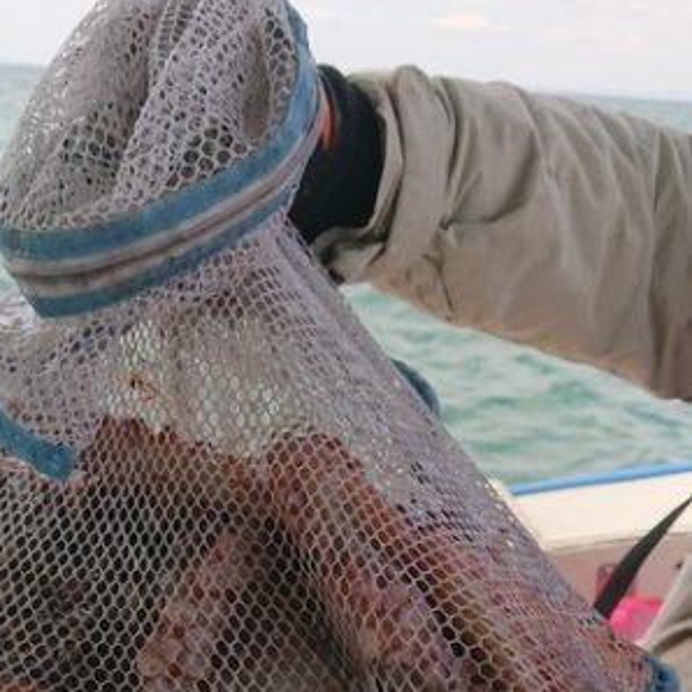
### Tell me how far it is between the fishing net mesh at (214, 567) and the black glove cuff at (342, 163).
13.3 inches

### Work out whether the black glove cuff or the fishing net mesh at (214, 567) is the more distant one.
the black glove cuff

### Estimate how far from the lens the surface at (147, 35) is.
40.1 inches

